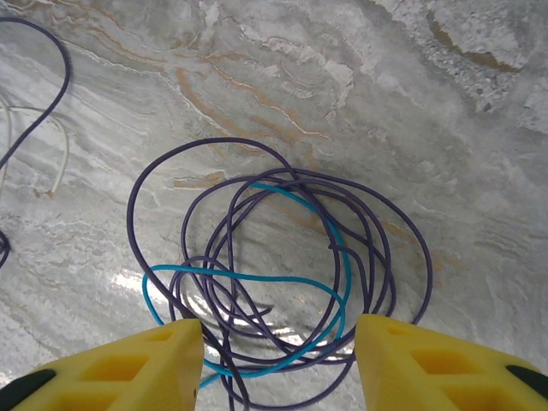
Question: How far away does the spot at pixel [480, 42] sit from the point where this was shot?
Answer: 4.9 inches.

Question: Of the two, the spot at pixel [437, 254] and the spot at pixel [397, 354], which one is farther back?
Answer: The spot at pixel [437, 254].

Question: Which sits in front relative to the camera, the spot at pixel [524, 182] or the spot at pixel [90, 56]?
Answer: The spot at pixel [524, 182].

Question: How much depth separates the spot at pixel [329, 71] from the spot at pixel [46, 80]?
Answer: 0.9 inches.

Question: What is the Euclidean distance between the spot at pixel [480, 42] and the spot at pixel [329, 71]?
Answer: 2.2 inches.

